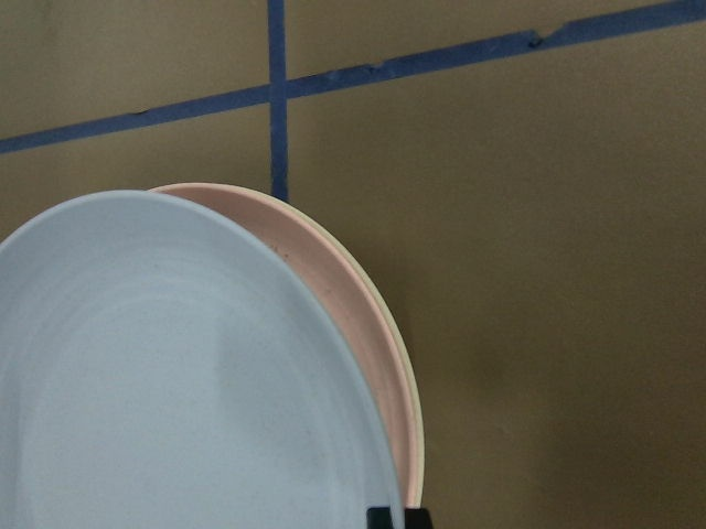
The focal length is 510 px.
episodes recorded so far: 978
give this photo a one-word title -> dishes
Need the farther of the surface at (359, 219) and the point @ (166, 374) from the camera. -> the surface at (359, 219)
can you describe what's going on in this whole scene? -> a large pale white or light grey dish fills the lower left, with a pinkish dish and a cream-coloured rim peeking out from behind it. they're over a plain brown surface marked with crossing strips of dark blue tape. a bit of something black shows at the bottom edge, probably part of the gripper.
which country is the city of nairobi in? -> nairobi is in kenya.
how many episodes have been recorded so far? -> 978 episodes
